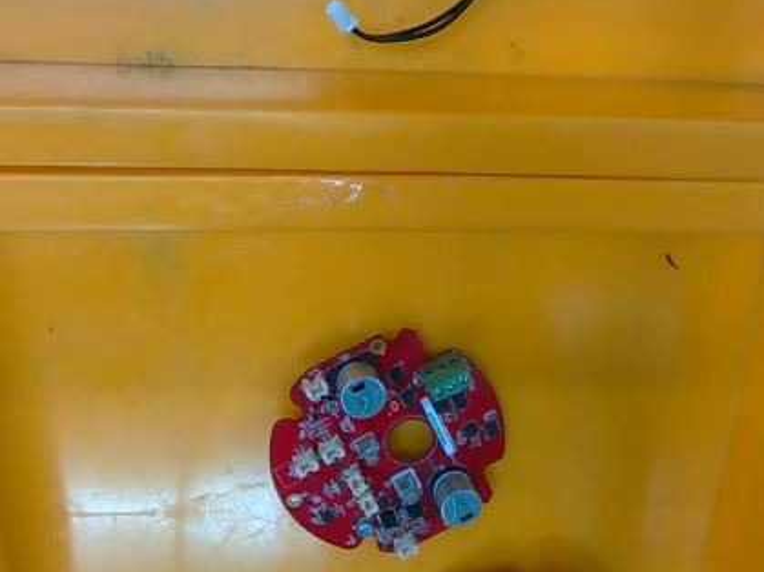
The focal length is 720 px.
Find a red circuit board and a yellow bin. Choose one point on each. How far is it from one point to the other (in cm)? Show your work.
Red circuit board: at (329, 472), depth: about 27.2 cm
Yellow bin: at (651, 177), depth: about 18.9 cm
Gap across the image: about 13.7 cm
Depth gap = 27.2 - 18.9 = 8.3 cm
Straight-line distance = sqrt(gap across the image^2 + depth gap^2) = sqrt(13.7^2 + 8.3^2) = 16.0 cm
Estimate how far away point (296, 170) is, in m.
0.181
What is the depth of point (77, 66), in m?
0.227
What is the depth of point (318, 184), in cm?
18.2
